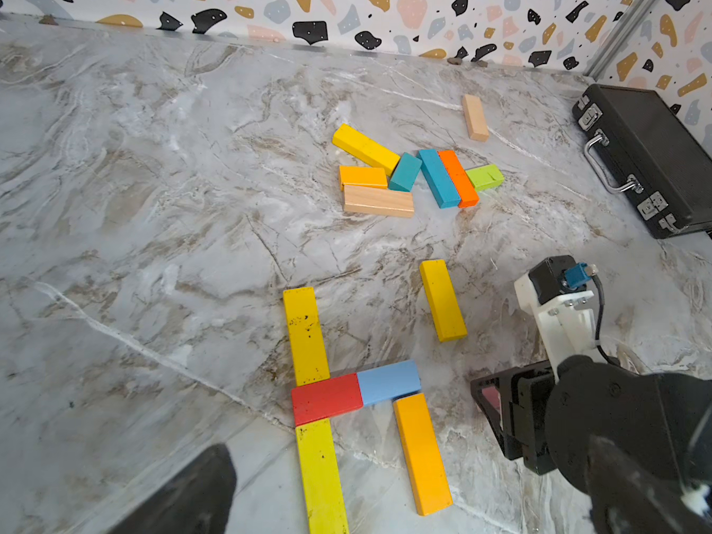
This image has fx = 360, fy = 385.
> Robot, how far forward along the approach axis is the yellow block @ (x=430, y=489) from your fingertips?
0.129 m.
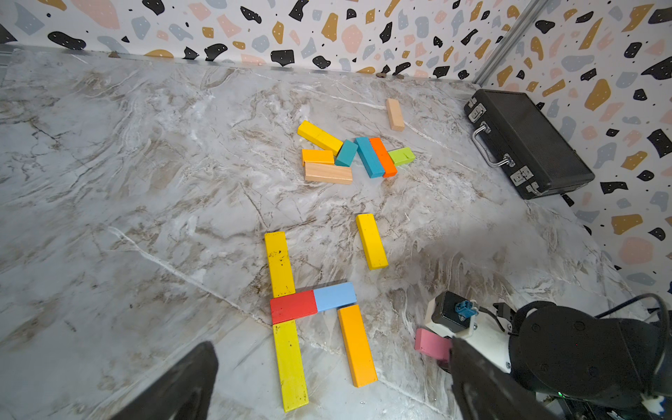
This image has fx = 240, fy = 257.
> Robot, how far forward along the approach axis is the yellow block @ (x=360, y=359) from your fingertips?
0.134 m.
